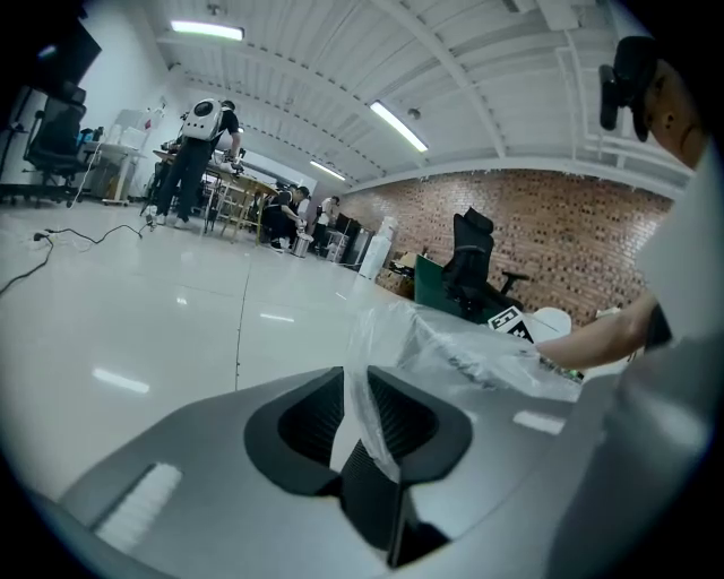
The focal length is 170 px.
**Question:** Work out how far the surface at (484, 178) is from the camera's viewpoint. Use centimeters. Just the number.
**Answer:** 206.0

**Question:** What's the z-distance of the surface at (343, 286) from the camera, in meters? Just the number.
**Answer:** 1.586

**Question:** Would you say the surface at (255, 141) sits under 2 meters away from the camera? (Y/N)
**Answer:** N

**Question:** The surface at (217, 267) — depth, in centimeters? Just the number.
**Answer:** 77.9

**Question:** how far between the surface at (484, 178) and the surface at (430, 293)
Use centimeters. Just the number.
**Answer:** 215.7

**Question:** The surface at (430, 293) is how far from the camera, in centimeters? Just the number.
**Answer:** 192.1

